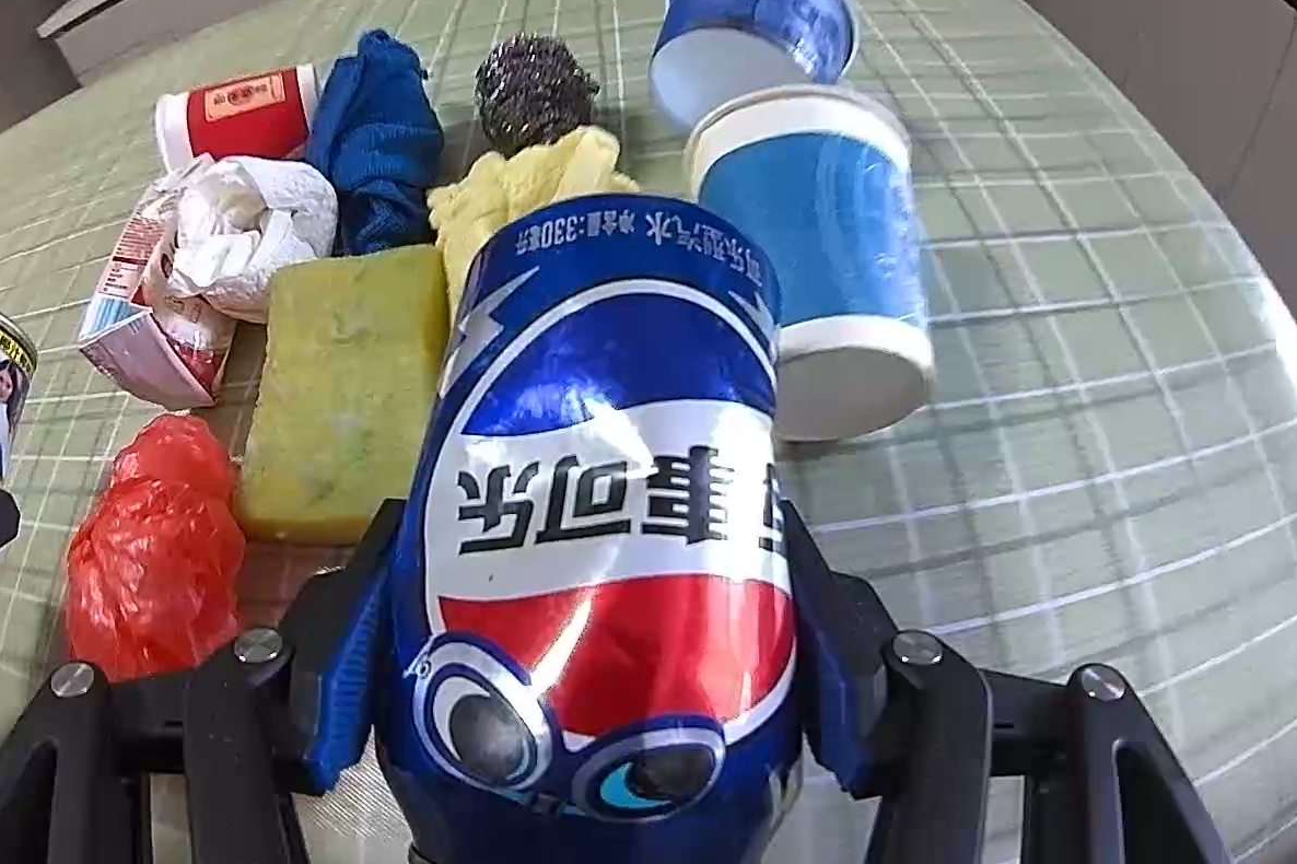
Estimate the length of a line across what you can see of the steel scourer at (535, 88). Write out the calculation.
True size ≈ 4.9 cm
Endpoints: (475, 113), (584, 69)
Size in pixels = √((584 − 475)² + (113 − 69)²) = 118 px
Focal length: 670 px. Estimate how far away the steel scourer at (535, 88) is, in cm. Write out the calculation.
Distance = focal length × true size ÷ size in pixels = 670 × 4.9 ÷ 118 = 27.8 cm
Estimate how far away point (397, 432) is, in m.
0.179
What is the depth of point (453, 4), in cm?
42.0
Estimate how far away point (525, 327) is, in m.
0.096
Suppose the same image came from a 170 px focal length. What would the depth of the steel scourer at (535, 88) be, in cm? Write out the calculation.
Distance = focal length × true size ÷ size in pixels = 170 × 4.9 ÷ 118 = 7.1 cm
